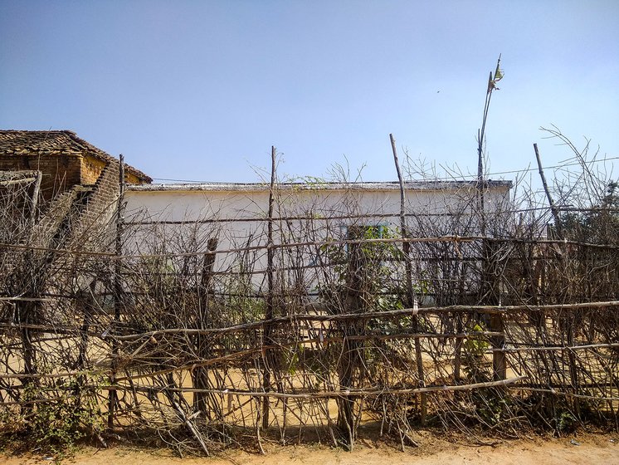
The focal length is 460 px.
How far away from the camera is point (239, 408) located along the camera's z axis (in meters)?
4.91

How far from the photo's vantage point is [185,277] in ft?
16.1

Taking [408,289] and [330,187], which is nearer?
[408,289]

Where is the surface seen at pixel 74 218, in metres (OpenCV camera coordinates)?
(-2.68, -0.16, 5.28)

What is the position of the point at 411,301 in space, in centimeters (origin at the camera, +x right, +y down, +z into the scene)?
(108, 73, 491)

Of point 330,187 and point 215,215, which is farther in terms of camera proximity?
point 330,187

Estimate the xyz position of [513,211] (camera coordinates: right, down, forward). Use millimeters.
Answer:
(2293, -238, 5223)

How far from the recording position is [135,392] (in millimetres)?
4789

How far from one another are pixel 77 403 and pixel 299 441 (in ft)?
7.59

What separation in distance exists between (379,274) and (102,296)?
2976 mm

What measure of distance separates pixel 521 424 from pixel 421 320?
1526 mm

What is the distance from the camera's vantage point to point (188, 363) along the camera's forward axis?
4770mm

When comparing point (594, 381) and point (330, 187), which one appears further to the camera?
point (330, 187)

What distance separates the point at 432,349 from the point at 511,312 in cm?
93

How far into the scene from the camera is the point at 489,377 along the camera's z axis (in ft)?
16.3

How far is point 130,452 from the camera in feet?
15.3

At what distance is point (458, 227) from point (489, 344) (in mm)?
1304

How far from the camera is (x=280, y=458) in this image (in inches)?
180

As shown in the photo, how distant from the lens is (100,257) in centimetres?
493

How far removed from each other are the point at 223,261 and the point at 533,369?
140 inches

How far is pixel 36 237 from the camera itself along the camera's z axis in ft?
16.2
